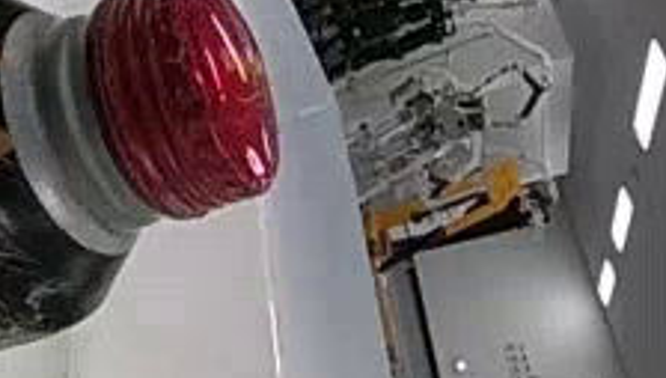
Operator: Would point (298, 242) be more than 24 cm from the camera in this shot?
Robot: Yep
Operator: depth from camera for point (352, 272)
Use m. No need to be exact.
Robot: About 0.51 m
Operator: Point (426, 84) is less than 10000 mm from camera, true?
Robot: Yep
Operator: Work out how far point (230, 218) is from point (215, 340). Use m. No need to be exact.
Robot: About 0.05 m
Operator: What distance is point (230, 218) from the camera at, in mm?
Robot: About 254 mm
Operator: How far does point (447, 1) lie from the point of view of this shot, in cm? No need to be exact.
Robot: About 310 cm
